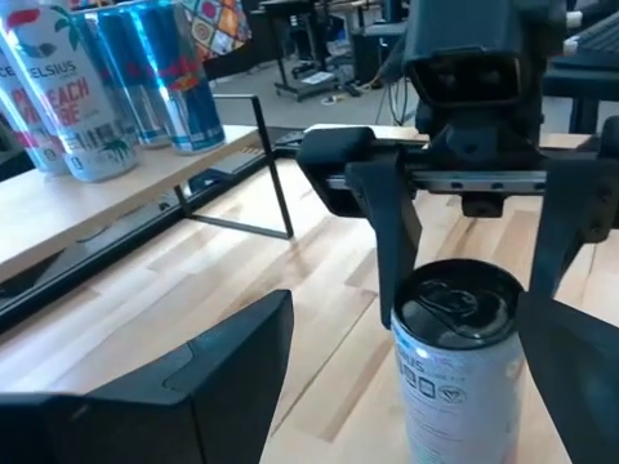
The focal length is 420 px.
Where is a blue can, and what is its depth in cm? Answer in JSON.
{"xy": [159, 27], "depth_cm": 34.9}
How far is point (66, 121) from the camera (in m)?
0.346
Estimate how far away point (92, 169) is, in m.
0.370
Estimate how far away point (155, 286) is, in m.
0.483
